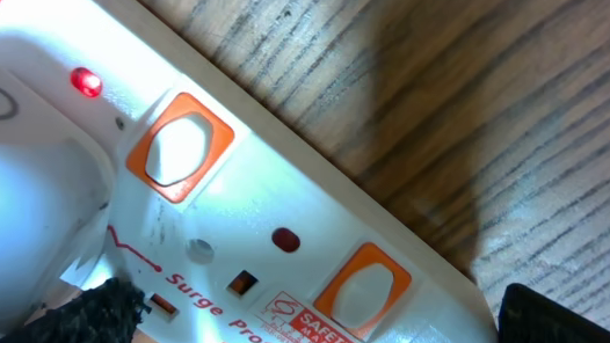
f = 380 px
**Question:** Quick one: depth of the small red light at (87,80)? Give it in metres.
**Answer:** 0.080 metres

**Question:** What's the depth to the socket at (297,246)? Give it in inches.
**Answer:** 3.4 inches

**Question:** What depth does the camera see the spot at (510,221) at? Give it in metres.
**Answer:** 0.101 metres

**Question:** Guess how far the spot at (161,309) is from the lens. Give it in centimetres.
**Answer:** 9.9 centimetres

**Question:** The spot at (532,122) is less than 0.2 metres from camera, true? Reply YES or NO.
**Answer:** YES

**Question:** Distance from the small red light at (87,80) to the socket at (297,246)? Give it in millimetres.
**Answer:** 58 millimetres

